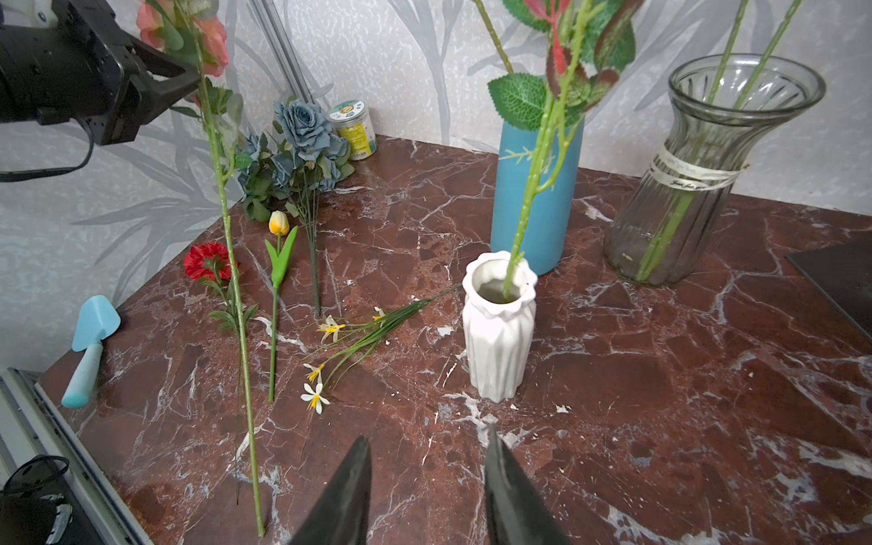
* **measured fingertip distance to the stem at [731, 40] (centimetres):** 39.5
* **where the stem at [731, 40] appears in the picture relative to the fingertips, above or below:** above
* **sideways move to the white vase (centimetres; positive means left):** -5.1
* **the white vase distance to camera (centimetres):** 22.4
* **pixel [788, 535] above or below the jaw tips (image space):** below
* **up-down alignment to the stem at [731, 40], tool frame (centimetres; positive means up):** 13.9
